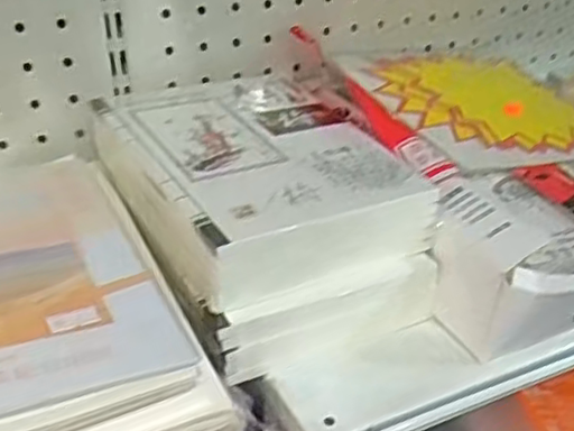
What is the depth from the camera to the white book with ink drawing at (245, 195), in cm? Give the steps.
Edge pixels: (117, 189), (436, 189)
True size parallel to the image plane ≈ 20.1 cm
Size in the image = 436 − 117 = 319 px
Focal length ≈ 760 px
Depth = focal length × true size / size in the image = 760 × 20.1 / 319 = 47.9 cm
